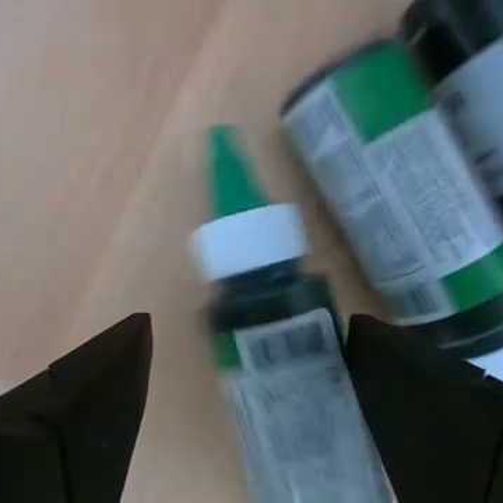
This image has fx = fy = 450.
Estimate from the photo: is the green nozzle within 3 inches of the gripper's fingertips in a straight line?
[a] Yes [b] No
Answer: a
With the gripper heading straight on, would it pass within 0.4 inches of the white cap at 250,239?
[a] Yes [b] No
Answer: b
